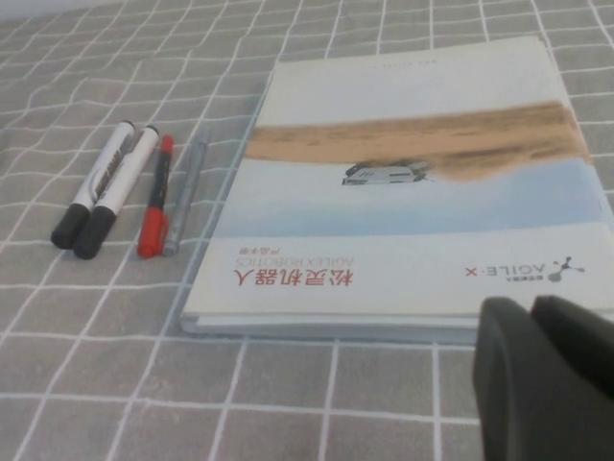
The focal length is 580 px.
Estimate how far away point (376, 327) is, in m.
0.279
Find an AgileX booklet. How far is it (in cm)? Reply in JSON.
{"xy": [410, 187], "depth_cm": 34.6}
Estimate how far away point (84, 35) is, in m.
0.692
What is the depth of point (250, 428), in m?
0.261
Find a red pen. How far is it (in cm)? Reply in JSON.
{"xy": [154, 230], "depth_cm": 37.2}
